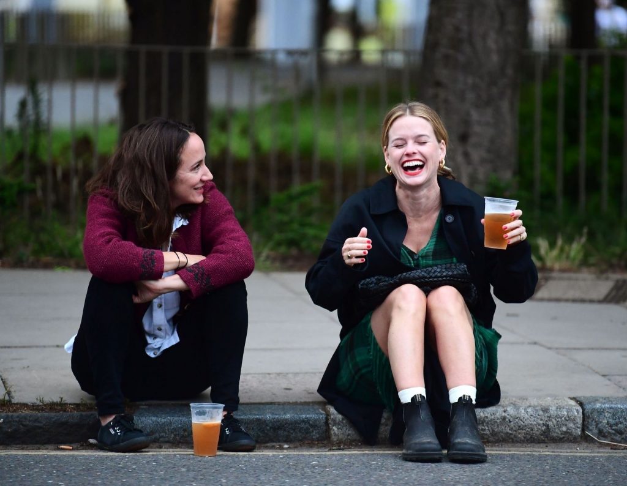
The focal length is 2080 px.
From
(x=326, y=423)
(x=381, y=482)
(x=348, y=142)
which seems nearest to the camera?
(x=381, y=482)

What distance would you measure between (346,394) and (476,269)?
0.70 meters

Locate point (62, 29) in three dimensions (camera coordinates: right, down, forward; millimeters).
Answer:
(-6392, -5455, 52906)

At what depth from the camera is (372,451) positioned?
7691 mm

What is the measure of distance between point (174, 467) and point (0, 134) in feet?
38.1

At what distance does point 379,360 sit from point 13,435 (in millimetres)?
1374

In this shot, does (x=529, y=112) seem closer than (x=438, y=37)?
No

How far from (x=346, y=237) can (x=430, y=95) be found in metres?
9.61

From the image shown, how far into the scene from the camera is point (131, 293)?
747 cm

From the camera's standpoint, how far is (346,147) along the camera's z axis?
2705 centimetres

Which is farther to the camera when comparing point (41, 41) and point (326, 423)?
point (41, 41)

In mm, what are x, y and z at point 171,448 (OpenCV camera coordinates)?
(-527, 760, 7680)

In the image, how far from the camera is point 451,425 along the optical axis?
23.8ft

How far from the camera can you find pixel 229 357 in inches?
297

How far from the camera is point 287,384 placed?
8.73 m

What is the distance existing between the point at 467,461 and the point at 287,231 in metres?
10.3

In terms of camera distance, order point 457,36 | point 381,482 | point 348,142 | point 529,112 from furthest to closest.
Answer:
point 348,142
point 529,112
point 457,36
point 381,482

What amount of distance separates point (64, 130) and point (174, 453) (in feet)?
46.9

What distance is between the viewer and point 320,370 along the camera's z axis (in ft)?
30.7

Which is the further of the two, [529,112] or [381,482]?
[529,112]

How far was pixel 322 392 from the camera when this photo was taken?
26.5 ft

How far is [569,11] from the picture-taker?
35.2 meters

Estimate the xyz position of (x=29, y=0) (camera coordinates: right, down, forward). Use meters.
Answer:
(-8.80, -7.51, 64.19)
